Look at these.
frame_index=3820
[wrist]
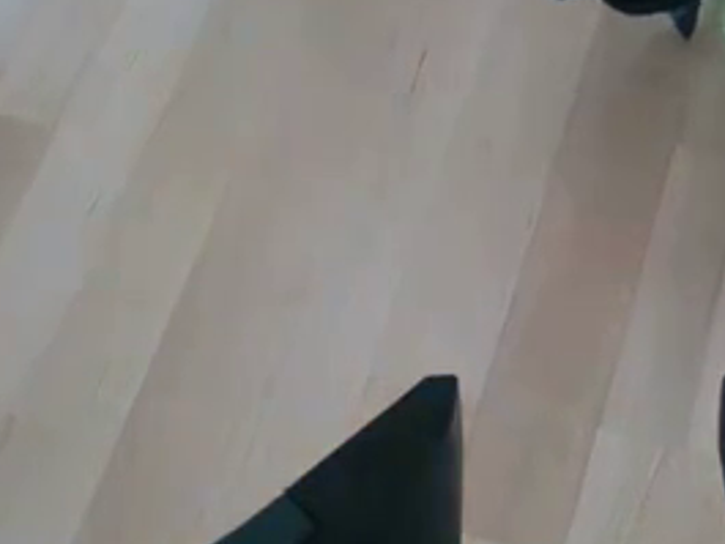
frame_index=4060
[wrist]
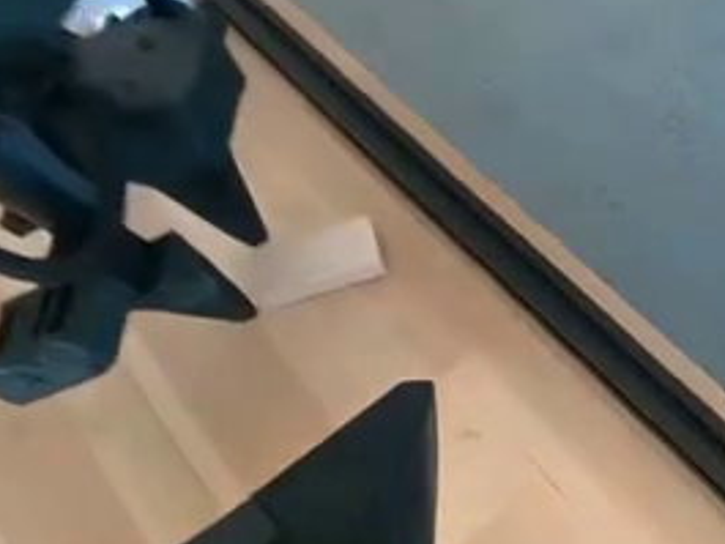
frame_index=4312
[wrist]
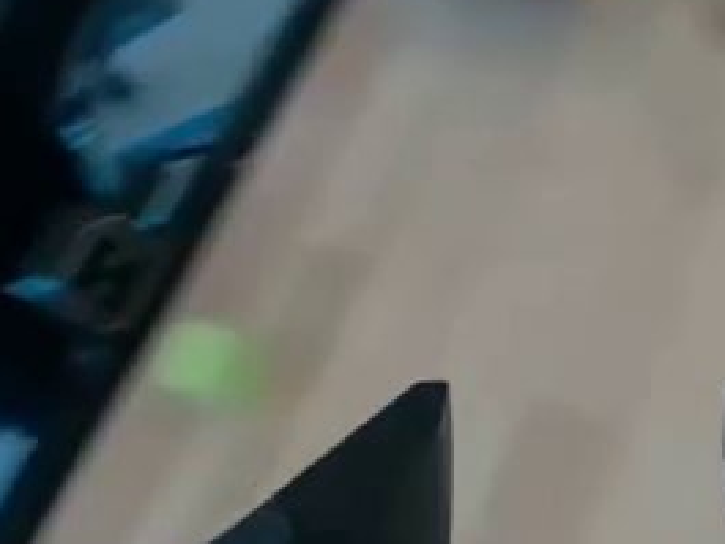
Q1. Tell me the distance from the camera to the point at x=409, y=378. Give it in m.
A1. 0.388

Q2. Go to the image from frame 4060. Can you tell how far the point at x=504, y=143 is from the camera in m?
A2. 1.461

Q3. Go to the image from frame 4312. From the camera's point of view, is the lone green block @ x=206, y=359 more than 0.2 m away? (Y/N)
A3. Y

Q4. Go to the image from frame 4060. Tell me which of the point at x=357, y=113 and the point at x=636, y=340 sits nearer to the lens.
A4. point at x=636, y=340

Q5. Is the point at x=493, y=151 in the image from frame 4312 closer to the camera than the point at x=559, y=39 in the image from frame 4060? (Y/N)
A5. Y

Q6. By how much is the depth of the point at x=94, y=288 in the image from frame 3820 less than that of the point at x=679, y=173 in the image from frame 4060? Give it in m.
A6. 0.943

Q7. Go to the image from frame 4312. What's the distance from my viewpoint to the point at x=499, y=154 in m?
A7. 0.426

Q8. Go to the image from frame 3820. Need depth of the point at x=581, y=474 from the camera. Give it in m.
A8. 0.329

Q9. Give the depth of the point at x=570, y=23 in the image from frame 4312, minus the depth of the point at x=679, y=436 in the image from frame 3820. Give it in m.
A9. 0.124

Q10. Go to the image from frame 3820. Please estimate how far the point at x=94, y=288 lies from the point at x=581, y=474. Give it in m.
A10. 0.227

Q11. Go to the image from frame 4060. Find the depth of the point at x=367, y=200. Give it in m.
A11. 0.472

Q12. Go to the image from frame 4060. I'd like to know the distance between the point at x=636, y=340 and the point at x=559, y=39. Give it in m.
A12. 1.281

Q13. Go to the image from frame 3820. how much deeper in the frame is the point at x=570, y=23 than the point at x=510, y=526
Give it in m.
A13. 0.071

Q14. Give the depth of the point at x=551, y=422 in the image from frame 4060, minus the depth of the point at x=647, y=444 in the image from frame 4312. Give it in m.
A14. 0.051

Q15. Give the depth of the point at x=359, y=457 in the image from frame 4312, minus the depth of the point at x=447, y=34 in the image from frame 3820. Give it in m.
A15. -0.334

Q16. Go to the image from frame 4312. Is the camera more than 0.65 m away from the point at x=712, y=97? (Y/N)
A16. N

